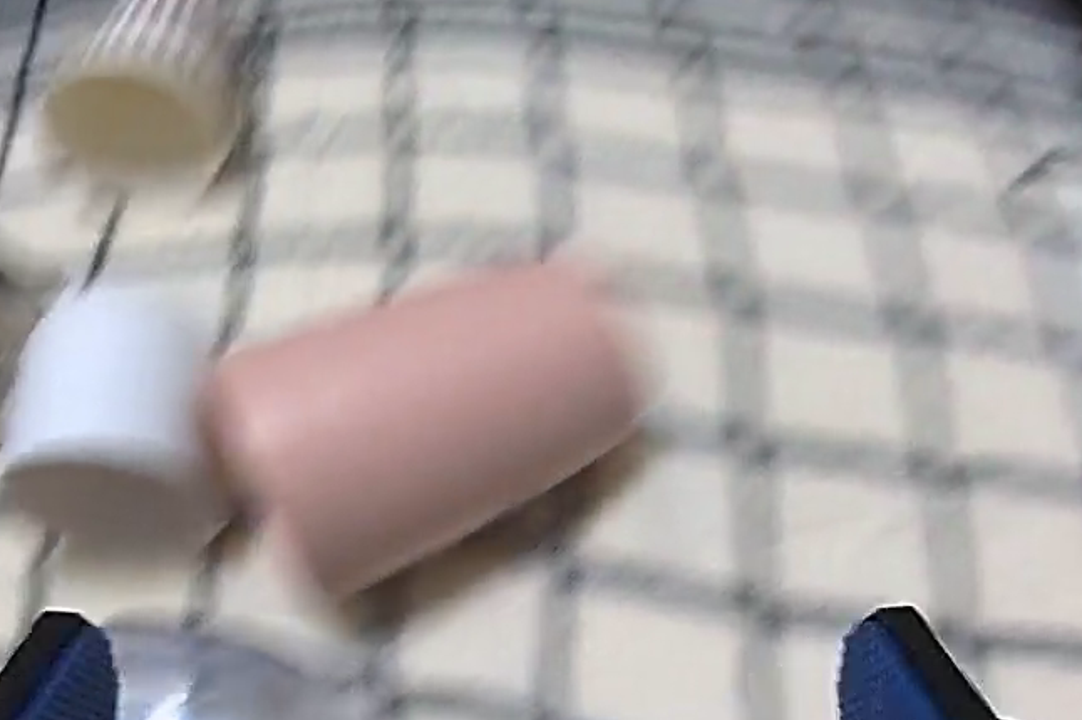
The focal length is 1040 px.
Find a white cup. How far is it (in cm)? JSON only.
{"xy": [103, 459], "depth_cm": 26.2}
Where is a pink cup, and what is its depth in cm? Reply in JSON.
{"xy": [372, 436], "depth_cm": 25.3}
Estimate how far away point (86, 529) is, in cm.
29.3
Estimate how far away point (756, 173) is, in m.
0.36
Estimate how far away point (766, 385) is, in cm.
31.7
